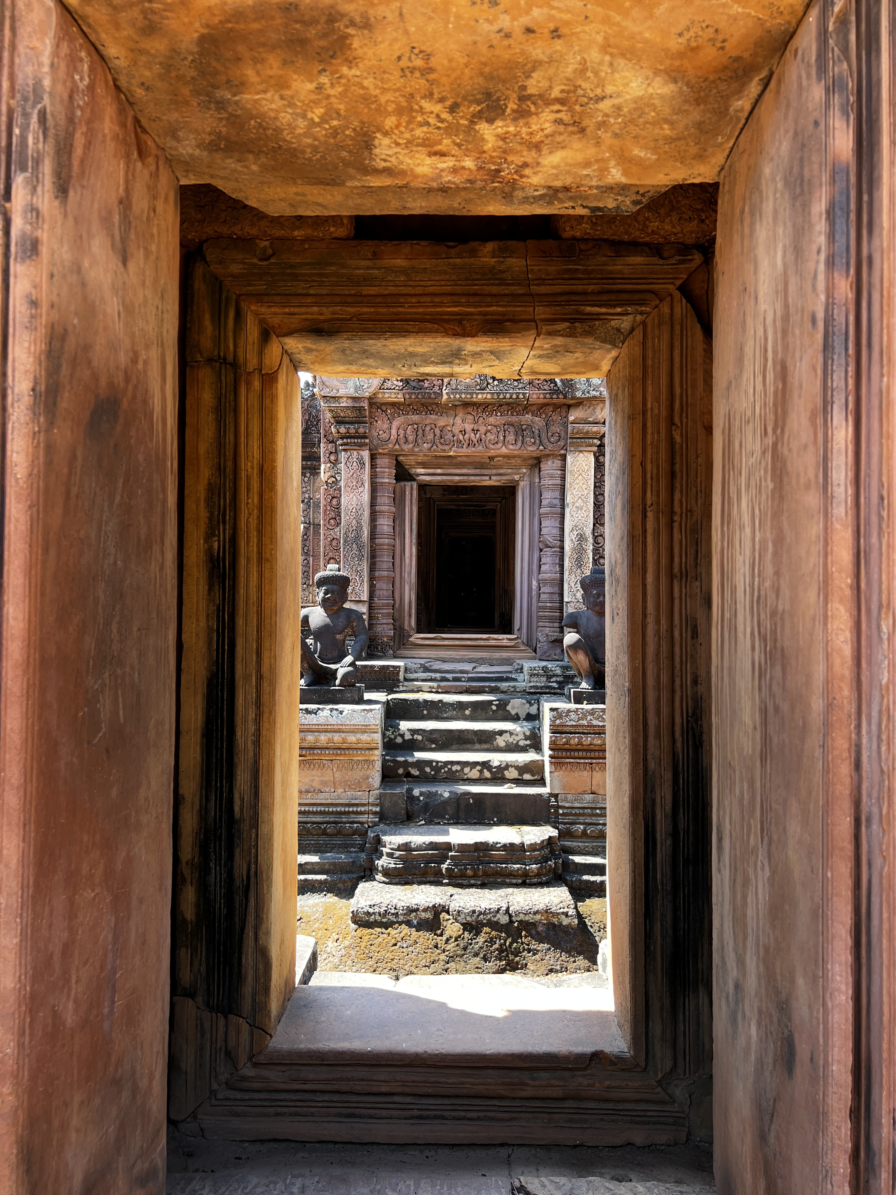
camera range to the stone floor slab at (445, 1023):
2.10 m.
